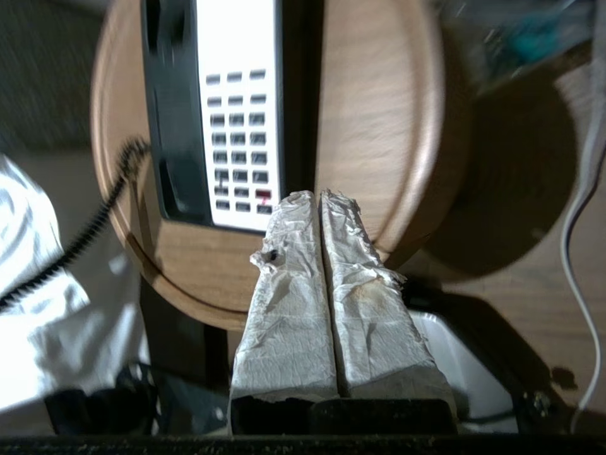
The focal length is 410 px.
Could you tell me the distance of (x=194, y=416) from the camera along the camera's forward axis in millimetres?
628

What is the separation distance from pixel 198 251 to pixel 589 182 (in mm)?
698

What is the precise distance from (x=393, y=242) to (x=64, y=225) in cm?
64.9

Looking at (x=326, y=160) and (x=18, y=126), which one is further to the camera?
(x=18, y=126)

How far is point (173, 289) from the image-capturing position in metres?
0.445

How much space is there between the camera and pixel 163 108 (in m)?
0.347

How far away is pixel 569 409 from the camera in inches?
31.51

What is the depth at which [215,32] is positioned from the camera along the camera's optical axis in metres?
0.295

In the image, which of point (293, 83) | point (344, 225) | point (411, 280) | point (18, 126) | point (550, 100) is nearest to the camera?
point (344, 225)

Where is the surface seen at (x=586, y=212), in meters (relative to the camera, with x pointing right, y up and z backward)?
(0.504, 0.027, -0.741)

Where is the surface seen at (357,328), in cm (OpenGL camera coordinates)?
(1.1, -2.0, -8.0)

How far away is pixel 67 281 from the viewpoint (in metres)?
0.690

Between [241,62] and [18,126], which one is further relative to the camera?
[18,126]

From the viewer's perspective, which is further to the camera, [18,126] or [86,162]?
[86,162]

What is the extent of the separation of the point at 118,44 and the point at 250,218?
27.4cm

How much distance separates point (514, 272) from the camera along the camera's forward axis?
815mm

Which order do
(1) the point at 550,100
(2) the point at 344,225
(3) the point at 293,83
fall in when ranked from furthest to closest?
1. (1) the point at 550,100
2. (3) the point at 293,83
3. (2) the point at 344,225

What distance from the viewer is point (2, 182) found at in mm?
633

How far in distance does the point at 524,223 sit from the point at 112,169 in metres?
0.729

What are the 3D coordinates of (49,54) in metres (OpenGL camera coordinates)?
(-0.430, 0.294, -0.660)

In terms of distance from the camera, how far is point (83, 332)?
2.563 ft

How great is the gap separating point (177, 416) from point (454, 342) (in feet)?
1.496
